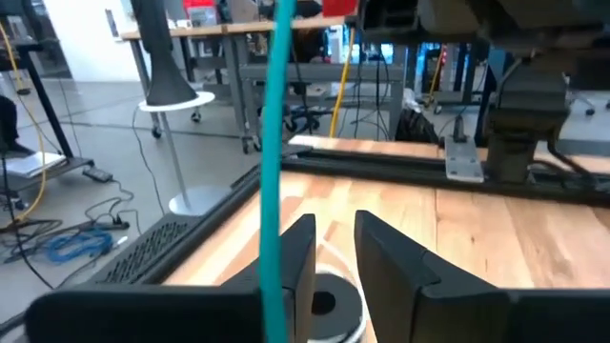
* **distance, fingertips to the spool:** 16.8 cm
